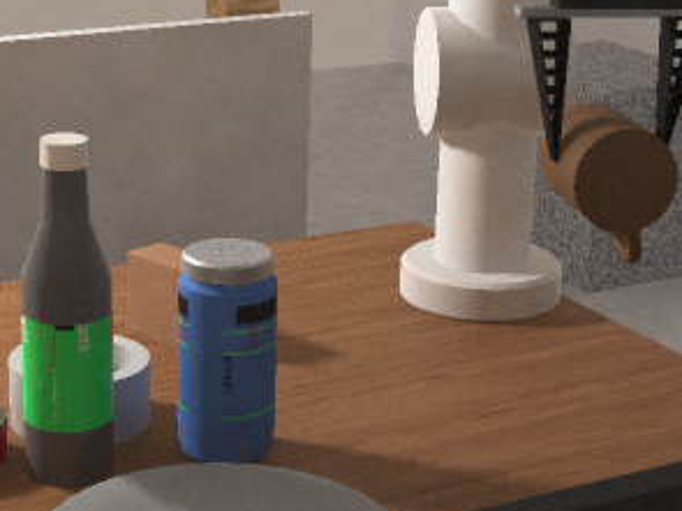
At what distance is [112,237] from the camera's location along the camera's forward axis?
1.87 meters

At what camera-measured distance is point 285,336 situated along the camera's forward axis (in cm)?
146.5

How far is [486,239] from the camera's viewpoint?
1513mm

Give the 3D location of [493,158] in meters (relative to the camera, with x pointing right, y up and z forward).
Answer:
(0.125, 0.080, 1.491)

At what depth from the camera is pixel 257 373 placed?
120.6cm

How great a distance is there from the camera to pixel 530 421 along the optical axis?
4.326ft

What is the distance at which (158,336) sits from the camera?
143.7 centimetres

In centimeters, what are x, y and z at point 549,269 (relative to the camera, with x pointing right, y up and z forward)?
(17.6, -1.2, 153.9)

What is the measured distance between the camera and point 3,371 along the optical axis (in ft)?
4.51

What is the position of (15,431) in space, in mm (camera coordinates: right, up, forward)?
(-231, -125, 1268)

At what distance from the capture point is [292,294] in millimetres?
1560

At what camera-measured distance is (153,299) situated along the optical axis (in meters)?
1.43
